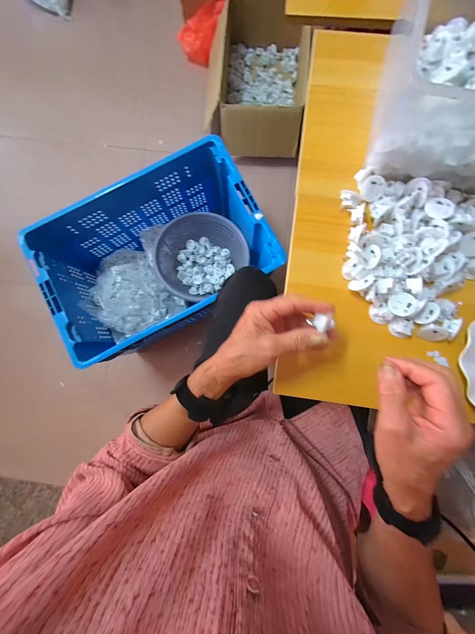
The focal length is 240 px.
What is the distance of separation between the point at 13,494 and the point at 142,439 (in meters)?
1.035

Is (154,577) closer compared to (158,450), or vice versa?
(154,577)

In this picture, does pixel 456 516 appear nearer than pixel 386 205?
No

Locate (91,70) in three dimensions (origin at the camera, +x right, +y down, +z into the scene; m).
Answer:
(-0.746, -1.256, 1.218)

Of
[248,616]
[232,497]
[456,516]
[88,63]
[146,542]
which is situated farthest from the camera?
[88,63]

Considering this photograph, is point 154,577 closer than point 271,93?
Yes

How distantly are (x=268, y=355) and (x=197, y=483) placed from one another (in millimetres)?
179

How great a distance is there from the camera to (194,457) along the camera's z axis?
29.0cm

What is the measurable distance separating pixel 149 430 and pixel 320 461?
0.290 m

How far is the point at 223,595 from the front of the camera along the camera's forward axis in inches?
7.00

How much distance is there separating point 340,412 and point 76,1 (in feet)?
6.319

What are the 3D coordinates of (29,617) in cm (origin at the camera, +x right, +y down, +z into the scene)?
(-12.1, 17.5, 14.0)

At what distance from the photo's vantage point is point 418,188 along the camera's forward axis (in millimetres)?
328

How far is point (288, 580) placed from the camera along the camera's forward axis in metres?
0.229

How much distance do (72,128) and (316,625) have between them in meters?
1.448

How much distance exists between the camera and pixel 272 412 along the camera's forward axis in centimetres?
45.6

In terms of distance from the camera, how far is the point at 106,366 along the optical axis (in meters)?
0.906

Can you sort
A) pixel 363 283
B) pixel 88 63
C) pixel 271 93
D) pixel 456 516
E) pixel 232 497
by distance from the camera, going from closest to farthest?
pixel 232 497, pixel 363 283, pixel 456 516, pixel 271 93, pixel 88 63

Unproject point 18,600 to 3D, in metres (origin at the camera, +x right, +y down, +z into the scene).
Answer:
(-0.130, 0.167, 0.142)

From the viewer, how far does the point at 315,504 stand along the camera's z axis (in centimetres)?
30.8

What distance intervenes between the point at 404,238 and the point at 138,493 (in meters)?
0.427

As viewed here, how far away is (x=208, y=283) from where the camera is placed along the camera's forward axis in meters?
0.824

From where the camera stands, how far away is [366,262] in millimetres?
335
